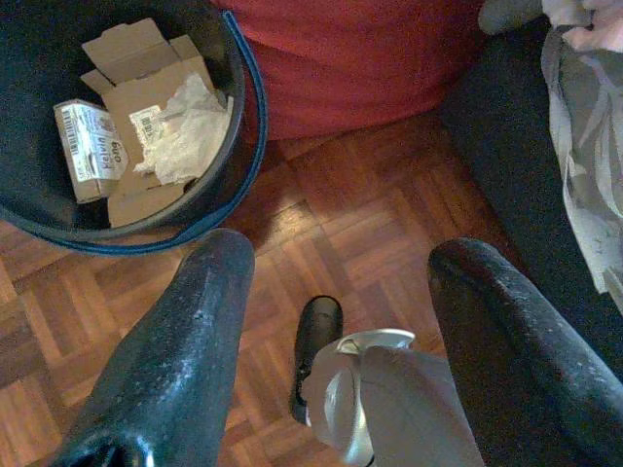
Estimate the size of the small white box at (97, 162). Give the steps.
Real size: about 12.5 cm
Endpoints: (81, 100), (106, 196)
Apparent size = sqrt((106 - 81)^2 + (196 - 100)^2) = 99 px
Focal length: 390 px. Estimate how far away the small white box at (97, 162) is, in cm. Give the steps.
Depth = focal length * real size / apparent size = 390 * 12.5 / 99 = 49.2 cm
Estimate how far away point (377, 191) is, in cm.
66.5
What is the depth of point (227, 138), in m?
0.398
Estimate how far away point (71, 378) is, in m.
0.619
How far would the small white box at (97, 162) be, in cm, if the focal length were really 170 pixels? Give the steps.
Depth = focal length * real size / apparent size = 170 * 12.5 / 99 = 21.5 cm
